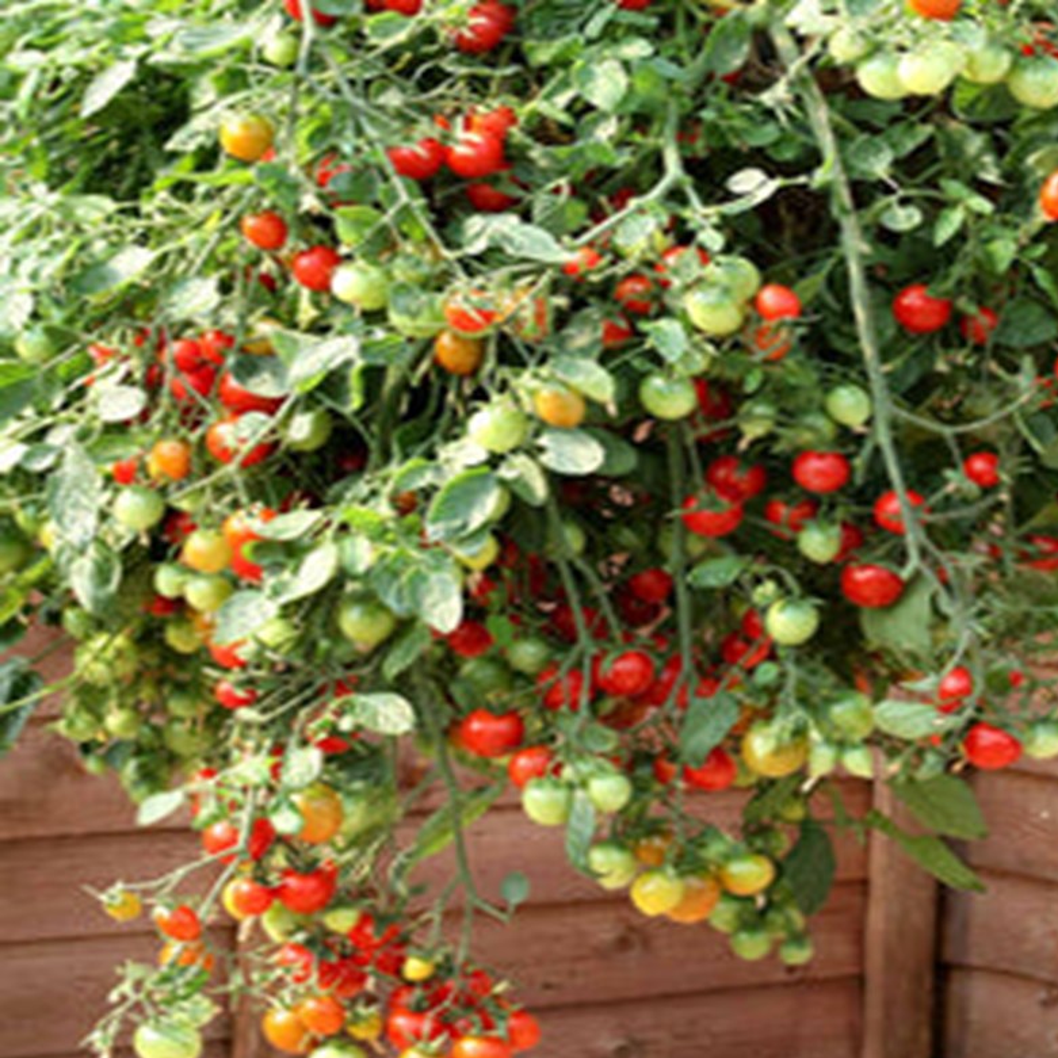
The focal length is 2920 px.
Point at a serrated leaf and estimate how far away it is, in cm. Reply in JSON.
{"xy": [943, 805], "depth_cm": 140.5}
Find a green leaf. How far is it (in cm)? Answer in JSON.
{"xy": [449, 824], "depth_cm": 139.2}
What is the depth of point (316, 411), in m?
1.225
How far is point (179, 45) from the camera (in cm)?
121.8
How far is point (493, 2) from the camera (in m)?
1.278
